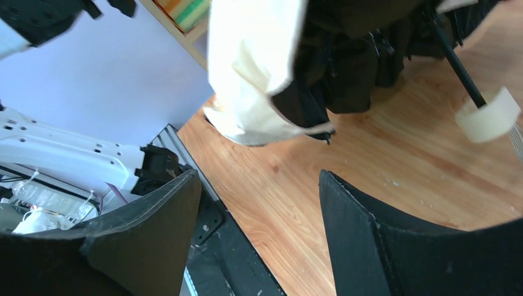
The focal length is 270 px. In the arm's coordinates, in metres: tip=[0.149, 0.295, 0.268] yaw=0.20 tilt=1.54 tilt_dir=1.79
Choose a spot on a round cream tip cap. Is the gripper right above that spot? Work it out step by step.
Round cream tip cap: at (485, 123)
Going straight down, the gripper lands at: (364, 270)
Error right in the image ≈ 0.141 m
Error up in the image ≈ 0.055 m
Image right, in the arm's axes = (cos(yaw), sin(yaw)) = (cos(0.20), sin(0.20)) = (0.980, 0.199)
Image up, in the arm's axes = (-sin(yaw), cos(yaw)) = (-0.199, 0.980)
Move = error right × image right + error up × image up = 0.141 × (0.980, 0.199) + 0.055 × (-0.199, 0.980) = (0.127, 0.082) m
New position = tip + move = (0.149, 0.295) + (0.127, 0.082) = (0.276, 0.377) m
Length of the move = √(0.127² + 0.082²) = 0.151 m
Lined up (within 0.02 m)? 0.151 ≥ 0.02, so no
